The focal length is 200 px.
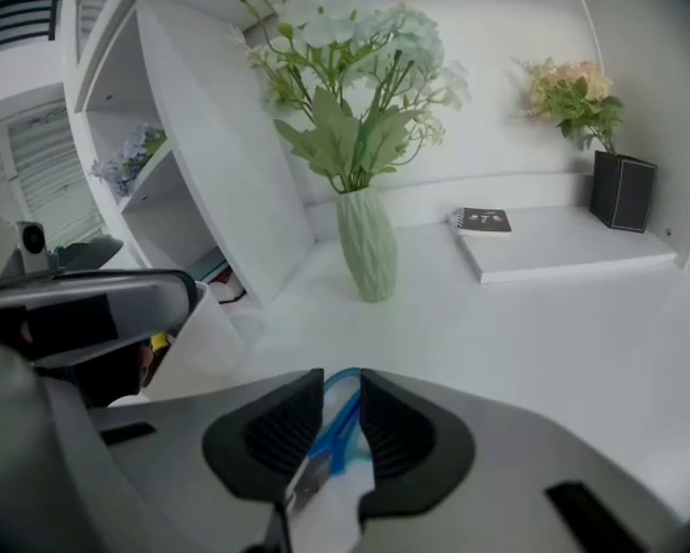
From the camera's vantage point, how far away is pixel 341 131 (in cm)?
11.8

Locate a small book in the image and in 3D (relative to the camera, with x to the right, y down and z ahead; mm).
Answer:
(485, 221), at (225, -87, 272)

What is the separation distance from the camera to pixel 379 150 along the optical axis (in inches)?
5.79

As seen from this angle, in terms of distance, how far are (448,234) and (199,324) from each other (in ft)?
1.226

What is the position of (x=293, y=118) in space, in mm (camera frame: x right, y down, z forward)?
(-100, -309, 317)

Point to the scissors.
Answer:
(339, 428)

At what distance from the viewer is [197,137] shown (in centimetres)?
17.6

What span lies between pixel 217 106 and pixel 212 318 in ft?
0.936

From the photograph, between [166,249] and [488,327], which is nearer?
[488,327]

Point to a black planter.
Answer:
(625, 190)

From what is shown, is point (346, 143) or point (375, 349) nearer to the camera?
point (346, 143)

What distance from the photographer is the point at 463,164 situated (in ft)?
0.984

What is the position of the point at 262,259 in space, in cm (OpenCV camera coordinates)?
(-12.5, -2.5, 28.3)

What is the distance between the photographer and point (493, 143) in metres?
0.262

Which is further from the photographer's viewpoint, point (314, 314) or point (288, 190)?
point (288, 190)

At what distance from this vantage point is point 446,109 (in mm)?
254

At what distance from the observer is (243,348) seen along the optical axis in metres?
0.220

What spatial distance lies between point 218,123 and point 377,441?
0.369m

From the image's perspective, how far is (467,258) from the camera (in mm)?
247

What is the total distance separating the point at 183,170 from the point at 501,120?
485mm
